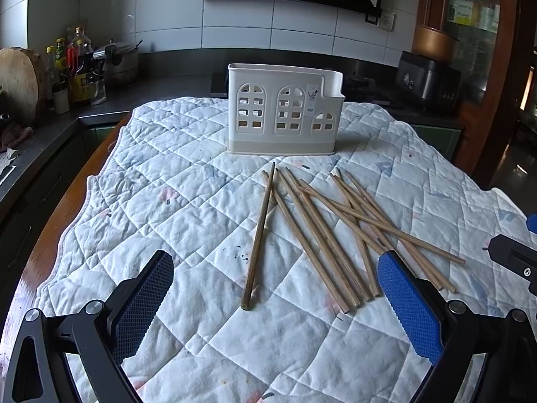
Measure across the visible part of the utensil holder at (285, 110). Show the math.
Physical size ≈ 18.6 cm
Edges: (227, 109), (341, 111)
Size in pixels = √((341 − 227)² + (111 − 109)²) = 114 px
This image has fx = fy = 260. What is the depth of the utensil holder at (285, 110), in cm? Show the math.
Depth = focal length × physical size ÷ size in pixels = 260 × 18.6 ÷ 114 = 42.4 cm
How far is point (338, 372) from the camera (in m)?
0.153
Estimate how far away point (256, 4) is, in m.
0.970
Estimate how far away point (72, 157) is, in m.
0.575
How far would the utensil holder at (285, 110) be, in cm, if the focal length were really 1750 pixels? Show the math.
Depth = focal length × physical size ÷ size in pixels = 1750 × 18.6 ÷ 114 = 285.5 cm
